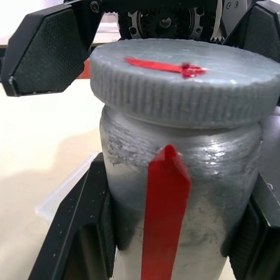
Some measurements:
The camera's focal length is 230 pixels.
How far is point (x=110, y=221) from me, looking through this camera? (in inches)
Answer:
Approximately 2.6 in.
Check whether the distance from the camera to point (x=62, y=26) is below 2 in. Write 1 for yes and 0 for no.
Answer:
0
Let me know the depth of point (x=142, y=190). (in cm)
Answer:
5.8 cm or so.
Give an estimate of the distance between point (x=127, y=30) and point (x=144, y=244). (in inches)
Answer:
My estimate is 4.3 in.
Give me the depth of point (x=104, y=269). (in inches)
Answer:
Point (x=104, y=269) sits about 2.6 in away.
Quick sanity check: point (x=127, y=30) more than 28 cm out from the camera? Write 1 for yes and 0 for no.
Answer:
0
